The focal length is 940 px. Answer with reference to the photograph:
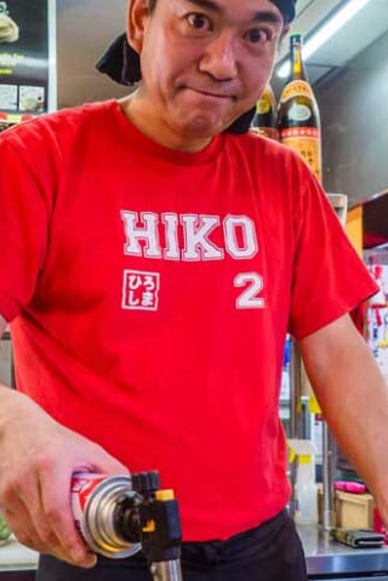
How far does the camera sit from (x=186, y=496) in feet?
5.27

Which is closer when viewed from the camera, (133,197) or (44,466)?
(44,466)

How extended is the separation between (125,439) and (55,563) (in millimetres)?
260

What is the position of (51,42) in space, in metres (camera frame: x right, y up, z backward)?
(-0.63, 1.07, -4.27)

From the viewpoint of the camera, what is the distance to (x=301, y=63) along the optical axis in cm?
326

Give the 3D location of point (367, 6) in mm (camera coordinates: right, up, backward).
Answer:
(900, 1464, -5228)

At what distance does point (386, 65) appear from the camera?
18.2 feet

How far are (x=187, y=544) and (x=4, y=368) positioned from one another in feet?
6.18

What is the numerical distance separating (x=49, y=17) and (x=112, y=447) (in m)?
3.14

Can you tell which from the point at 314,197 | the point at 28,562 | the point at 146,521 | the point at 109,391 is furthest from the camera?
the point at 28,562

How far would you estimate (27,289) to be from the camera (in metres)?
1.59

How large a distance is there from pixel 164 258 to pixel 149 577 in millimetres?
555

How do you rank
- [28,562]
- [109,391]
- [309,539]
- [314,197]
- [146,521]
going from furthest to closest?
[309,539], [28,562], [314,197], [109,391], [146,521]

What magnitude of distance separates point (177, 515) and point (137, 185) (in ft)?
3.10

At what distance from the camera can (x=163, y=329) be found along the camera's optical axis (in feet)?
5.36

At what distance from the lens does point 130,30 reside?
72.6 inches

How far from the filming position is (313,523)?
3343 mm

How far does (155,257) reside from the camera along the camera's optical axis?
5.47 feet

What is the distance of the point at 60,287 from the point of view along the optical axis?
1.64m

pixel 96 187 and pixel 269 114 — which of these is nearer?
pixel 96 187

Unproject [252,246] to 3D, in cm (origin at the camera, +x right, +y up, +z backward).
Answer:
(11, 8, -177)

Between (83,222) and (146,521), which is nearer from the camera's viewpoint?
(146,521)

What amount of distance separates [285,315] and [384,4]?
3769mm
